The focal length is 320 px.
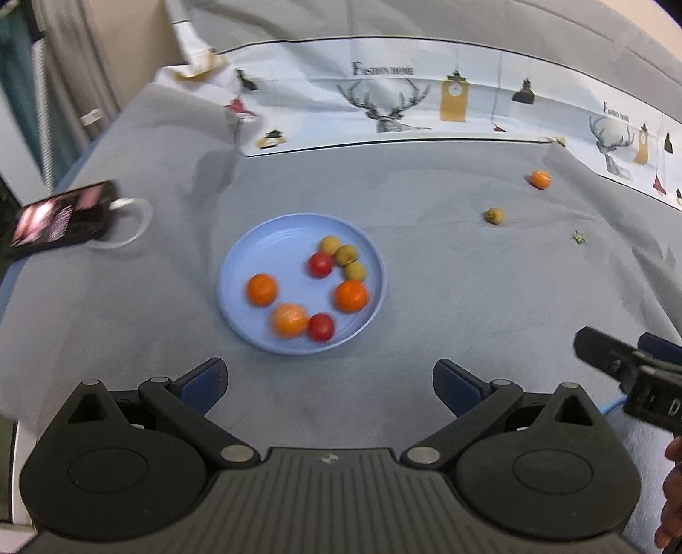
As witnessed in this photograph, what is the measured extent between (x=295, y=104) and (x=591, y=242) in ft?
2.075

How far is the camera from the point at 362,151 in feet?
1.761

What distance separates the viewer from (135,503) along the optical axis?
0.125 ft

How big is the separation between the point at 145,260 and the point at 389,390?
293mm

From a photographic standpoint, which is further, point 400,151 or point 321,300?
point 400,151

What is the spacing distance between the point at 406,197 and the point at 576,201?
0.362 m

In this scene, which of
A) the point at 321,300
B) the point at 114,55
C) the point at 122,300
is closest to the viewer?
the point at 122,300

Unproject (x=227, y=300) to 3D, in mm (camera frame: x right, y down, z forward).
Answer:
(-122, 18, 358)

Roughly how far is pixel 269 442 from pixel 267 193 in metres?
0.364

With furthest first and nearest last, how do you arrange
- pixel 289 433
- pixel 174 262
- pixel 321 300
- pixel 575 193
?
pixel 575 193 → pixel 321 300 → pixel 174 262 → pixel 289 433

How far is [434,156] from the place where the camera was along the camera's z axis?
0.523m

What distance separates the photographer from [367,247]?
1.304 feet

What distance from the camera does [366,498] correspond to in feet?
0.157

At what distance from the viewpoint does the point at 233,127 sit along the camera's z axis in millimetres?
440

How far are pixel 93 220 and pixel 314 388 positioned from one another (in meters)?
0.287

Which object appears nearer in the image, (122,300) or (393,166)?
(122,300)

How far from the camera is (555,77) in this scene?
1.486 ft

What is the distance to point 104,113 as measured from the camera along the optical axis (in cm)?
57.1

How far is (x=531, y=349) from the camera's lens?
33.8 cm

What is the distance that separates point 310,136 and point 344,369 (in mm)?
456

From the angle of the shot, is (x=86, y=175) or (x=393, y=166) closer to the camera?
(x=86, y=175)

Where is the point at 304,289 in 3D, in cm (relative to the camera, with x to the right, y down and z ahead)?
(-3.4, 0.5, 38.5)

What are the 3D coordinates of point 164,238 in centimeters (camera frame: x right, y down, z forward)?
(-19.0, -5.3, 32.2)
